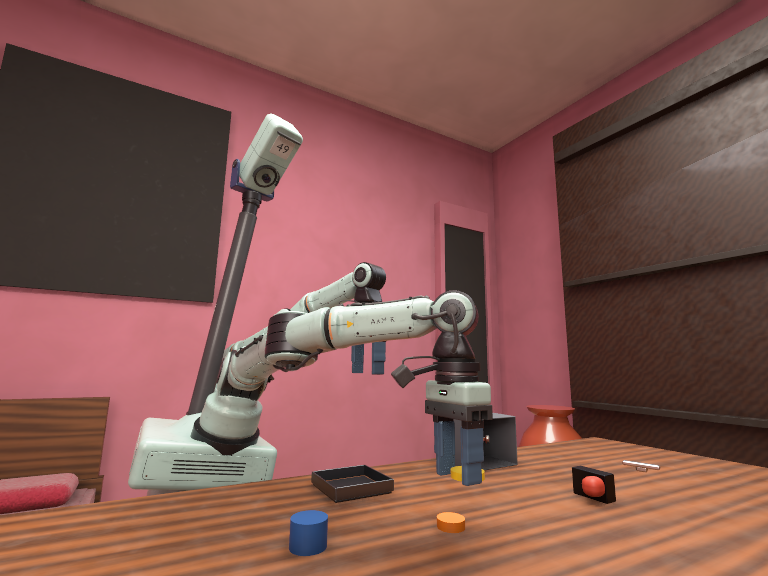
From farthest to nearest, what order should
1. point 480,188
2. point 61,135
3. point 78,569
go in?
point 480,188, point 61,135, point 78,569

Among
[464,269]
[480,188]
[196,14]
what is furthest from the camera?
[480,188]

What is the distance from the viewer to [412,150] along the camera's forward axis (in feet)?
10.363

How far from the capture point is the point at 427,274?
9.977 feet

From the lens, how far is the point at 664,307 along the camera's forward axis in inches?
76.91

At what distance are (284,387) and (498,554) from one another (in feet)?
6.562

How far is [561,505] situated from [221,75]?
2.810 m

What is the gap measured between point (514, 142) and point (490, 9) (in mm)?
1378

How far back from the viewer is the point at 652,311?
6.559ft

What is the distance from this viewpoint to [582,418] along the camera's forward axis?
2.262m

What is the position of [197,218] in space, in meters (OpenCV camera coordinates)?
(-1.067, -0.398, 2.246)

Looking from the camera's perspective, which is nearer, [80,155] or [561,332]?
[80,155]

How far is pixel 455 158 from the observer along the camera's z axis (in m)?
3.386

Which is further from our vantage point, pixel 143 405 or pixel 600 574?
pixel 143 405

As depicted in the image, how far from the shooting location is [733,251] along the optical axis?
5.546 ft

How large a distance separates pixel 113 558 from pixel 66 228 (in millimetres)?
1986

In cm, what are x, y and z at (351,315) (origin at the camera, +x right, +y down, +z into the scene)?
(-5.2, 4.4, 62.4)

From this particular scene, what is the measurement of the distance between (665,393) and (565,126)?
6.648ft

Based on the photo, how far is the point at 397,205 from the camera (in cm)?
299.9

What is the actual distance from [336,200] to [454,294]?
2.295 meters

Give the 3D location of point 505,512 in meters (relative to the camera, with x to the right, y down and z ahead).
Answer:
(0.211, 0.390, 0.682)

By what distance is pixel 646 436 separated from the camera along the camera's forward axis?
1.963 metres

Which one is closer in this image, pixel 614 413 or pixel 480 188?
pixel 614 413
